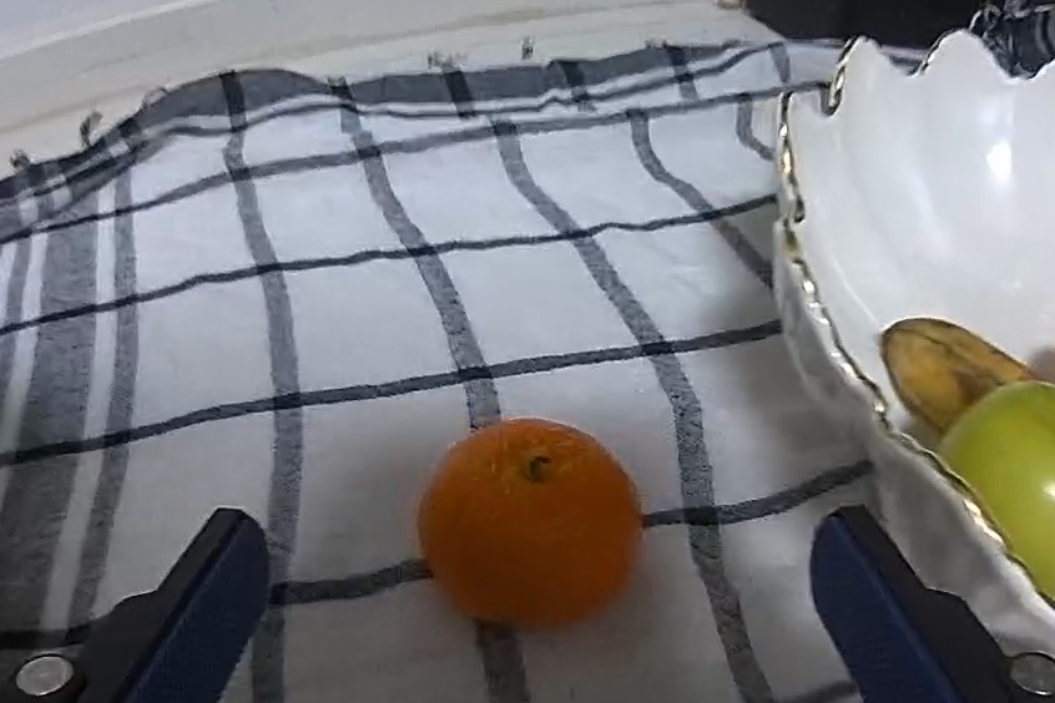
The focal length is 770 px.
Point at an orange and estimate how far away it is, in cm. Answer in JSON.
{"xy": [530, 522], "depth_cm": 14.7}
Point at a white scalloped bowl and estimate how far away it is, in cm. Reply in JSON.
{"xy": [1003, 167], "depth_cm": 25.9}
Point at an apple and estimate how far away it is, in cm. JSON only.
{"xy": [1040, 485], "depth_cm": 12.5}
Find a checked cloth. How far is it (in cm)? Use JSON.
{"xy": [402, 242], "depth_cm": 26.9}
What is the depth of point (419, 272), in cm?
25.8
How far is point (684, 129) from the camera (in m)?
0.327
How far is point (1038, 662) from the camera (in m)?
0.068
